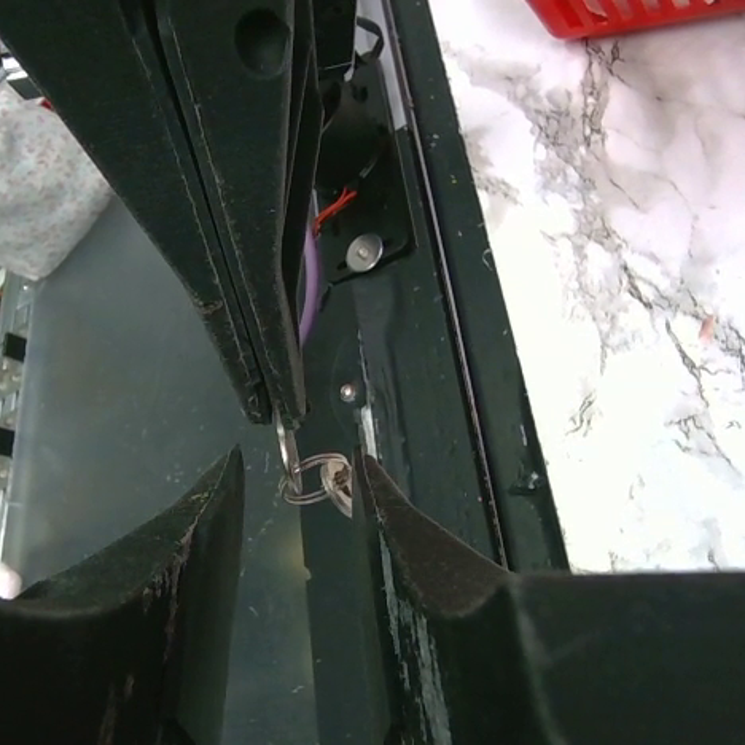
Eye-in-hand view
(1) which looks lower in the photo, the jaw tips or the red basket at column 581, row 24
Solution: The jaw tips.
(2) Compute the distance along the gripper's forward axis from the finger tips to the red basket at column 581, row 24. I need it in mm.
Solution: 322 mm.
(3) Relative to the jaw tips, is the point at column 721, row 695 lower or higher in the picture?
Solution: Lower.
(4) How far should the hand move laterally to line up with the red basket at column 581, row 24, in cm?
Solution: Right 16.4 cm.
